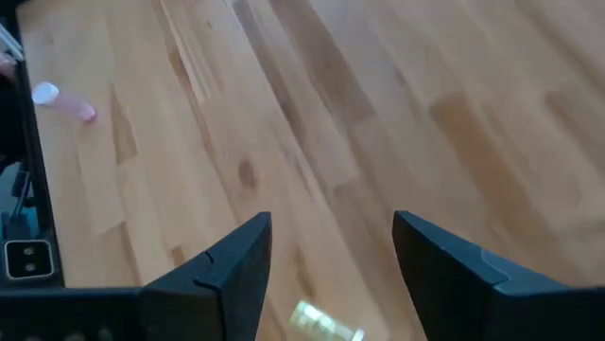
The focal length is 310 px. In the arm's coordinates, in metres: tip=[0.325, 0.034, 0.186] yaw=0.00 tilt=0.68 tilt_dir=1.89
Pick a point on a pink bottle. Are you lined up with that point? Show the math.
Pink bottle: at (63, 102)
Spot straight below the gripper: (371, 245)
Gap right in the picture ~ -0.345 m
Gap up in the picture ~ 0.164 m
Picture right, in the arm's axes = (cos(yaw), sin(yaw)) = (cos(0.00), sin(0.00)) = (1.000, 0.000)
Picture up, in the arm's axes = (-sin(yaw), cos(yaw)) = (0.000, 1.000)
Move = gap right * picture right + gap up * picture up = -0.345 * (1.000, 0.000) + 0.164 * (0.000, 1.000) = (-0.345, 0.164) m
Goal = tip + move = (0.325, 0.034) + (-0.345, 0.164) = (-0.020, 0.198) m
Length of the move = sqrt((-0.345)**2 + 0.164**2) = 0.382 m
Lined up (within 0.02 m)? 0.382 >= 0.02, so no
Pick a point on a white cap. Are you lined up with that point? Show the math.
White cap: at (44, 93)
Spot straight below the gripper: (371, 245)
Gap right in the picture ~ -0.350 m
Gap up in the picture ~ 0.167 m
Picture right, in the arm's axes = (cos(yaw), sin(yaw)) = (cos(0.00), sin(0.00)) = (1.000, 0.000)
Picture up, in the arm's axes = (-sin(yaw), cos(yaw)) = (0.000, 1.000)
Move = gap right * picture right + gap up * picture up = -0.350 * (1.000, 0.000) + 0.167 * (0.000, 1.000) = (-0.350, 0.167) m
Goal = tip + move = (0.325, 0.034) + (-0.350, 0.167) = (-0.025, 0.201) m
Length of the move = sqrt((-0.350)**2 + 0.167**2) = 0.388 m
Lined up (within 0.02 m)? 0.388 >= 0.02, so no
